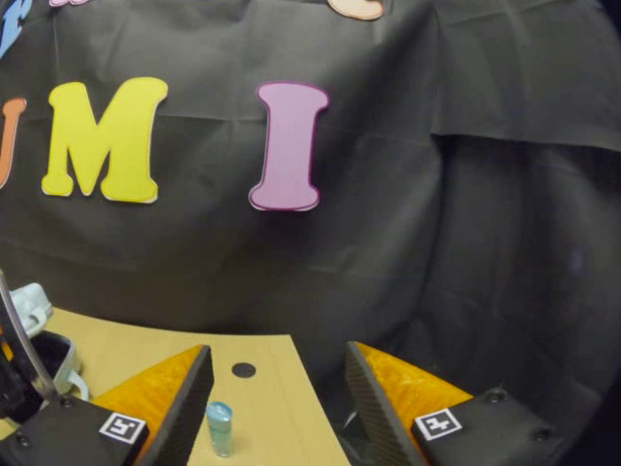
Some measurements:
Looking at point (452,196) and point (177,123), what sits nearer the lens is point (177,123).
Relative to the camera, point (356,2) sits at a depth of 71.6 cm.
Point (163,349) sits 70.0 cm from the camera.
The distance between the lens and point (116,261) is 70.3 cm.
